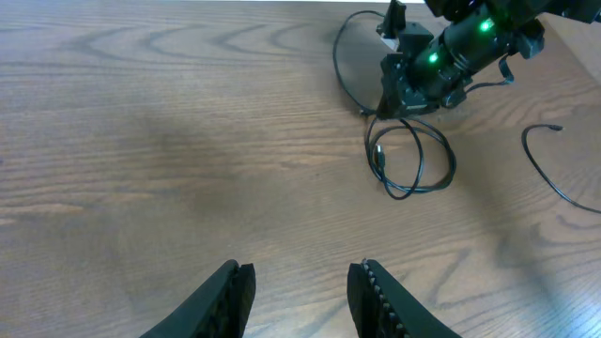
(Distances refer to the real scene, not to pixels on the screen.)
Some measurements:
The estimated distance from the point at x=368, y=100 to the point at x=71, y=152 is 17.2 inches.
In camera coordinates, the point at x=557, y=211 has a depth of 20.7 inches.
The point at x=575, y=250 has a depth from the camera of 19.6 inches.
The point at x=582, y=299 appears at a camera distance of 18.1 inches.
